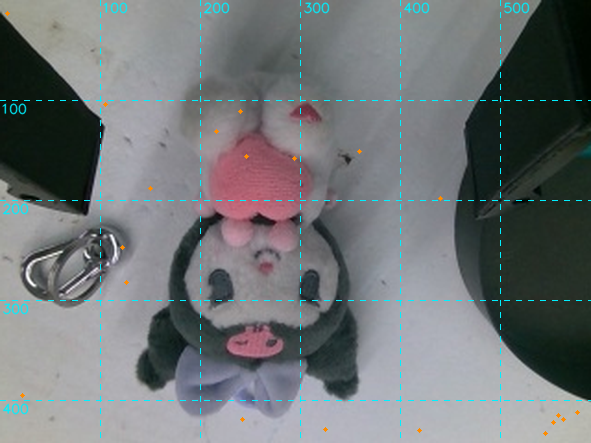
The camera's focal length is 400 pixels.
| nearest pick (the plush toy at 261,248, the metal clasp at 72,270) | The plush toy |
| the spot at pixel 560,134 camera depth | 0.059 meters |
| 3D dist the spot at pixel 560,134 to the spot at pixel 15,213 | 0.199 meters |
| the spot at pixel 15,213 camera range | 0.178 meters |
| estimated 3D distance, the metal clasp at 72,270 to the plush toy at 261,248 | 0.105 meters |
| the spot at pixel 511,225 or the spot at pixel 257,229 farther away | The spot at pixel 511,225 |
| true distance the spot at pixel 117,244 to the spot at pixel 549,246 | 0.188 meters |
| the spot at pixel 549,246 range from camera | 0.170 meters |
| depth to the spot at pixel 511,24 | 0.147 meters |
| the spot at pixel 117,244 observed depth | 0.174 meters |
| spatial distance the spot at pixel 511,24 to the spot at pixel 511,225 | 0.081 meters |
